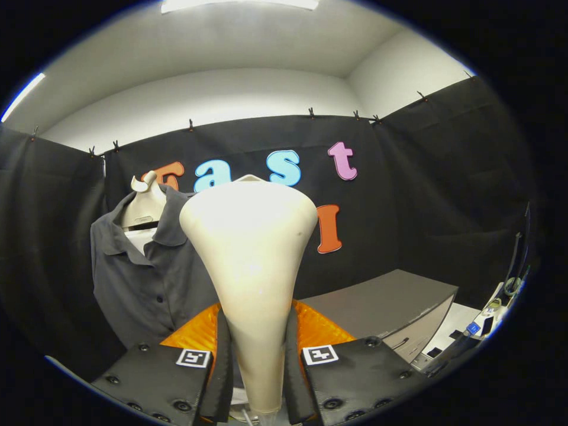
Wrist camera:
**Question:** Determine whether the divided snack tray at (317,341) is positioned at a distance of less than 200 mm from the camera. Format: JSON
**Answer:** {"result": null}

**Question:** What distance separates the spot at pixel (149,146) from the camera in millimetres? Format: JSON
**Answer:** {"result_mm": 929}

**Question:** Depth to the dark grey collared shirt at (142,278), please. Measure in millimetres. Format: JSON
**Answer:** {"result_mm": 324}

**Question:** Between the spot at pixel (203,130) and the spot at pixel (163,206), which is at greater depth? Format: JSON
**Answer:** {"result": "spot at pixel (203,130)"}

